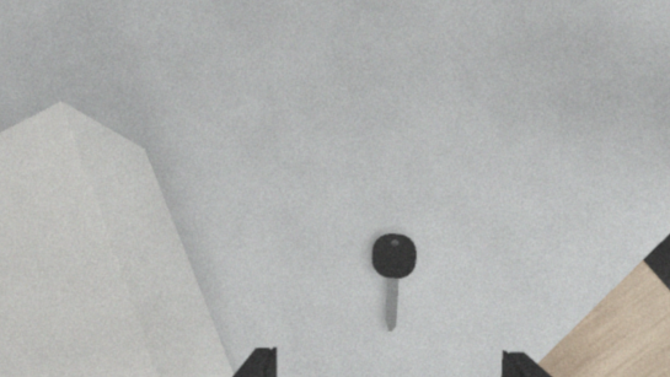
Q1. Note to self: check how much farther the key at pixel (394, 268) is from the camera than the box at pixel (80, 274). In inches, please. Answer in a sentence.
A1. From the camera, the key at pixel (394, 268) is more distant than the box at pixel (80, 274) by 2.1 inches.

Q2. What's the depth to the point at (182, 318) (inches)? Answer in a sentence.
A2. From the viewpoint of this photo, the point at (182, 318) is 9.8 inches away.

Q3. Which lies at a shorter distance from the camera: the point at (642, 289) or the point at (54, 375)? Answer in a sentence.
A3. The nearer to the camera, of the point at (642, 289) and the point at (54, 375), is the point at (54, 375).

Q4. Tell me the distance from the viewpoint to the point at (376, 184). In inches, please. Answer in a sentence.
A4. The point at (376, 184) lies at roughly 11.3 inches from the camera.

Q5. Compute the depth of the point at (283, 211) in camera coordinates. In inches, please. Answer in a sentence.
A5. The point at (283, 211) lies at roughly 11.5 inches from the camera.

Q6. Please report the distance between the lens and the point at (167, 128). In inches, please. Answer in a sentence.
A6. The estimated depth of the point at (167, 128) from the camera is 12.4 inches.

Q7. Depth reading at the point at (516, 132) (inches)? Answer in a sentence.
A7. The picture puts the point at (516, 132) at a depth of 11.1 inches.

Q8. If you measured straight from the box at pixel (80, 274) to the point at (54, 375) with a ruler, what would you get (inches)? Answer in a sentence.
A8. Measured in 3D, the distance from the box at pixel (80, 274) to the point at (54, 375) is 1.7 inches.

